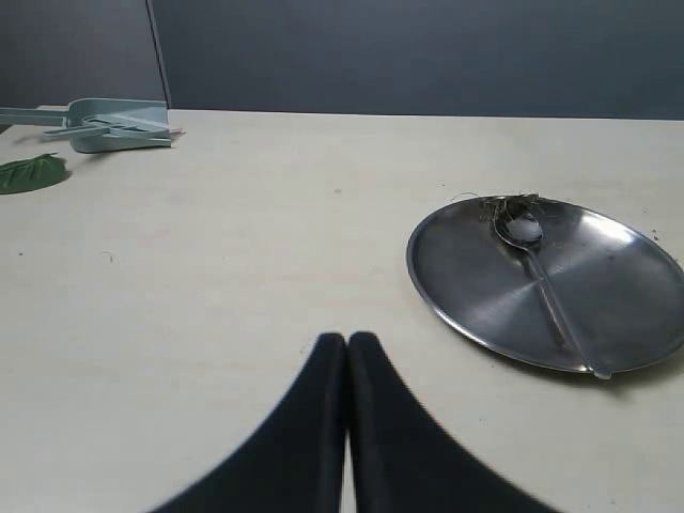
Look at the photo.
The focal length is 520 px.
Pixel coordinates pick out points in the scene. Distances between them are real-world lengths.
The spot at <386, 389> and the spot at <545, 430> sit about 9.8 inches from each other.
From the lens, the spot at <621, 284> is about 15.5 inches away.
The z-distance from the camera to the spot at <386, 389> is 3.5 inches.
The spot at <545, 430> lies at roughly 11.7 inches from the camera.
